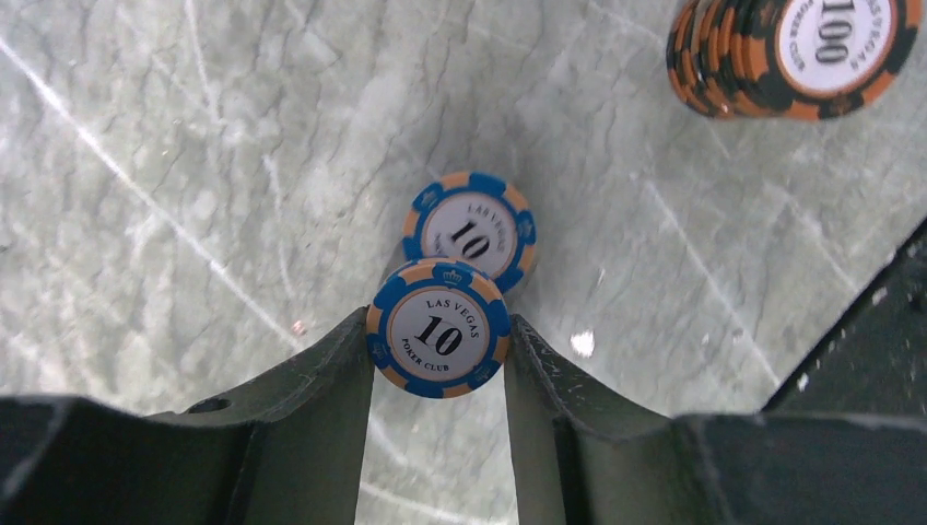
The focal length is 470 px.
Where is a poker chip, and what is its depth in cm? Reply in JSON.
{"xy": [438, 325], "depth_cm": 12.7}
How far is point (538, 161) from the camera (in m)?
0.147
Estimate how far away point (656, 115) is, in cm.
14.3
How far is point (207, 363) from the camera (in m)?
0.166
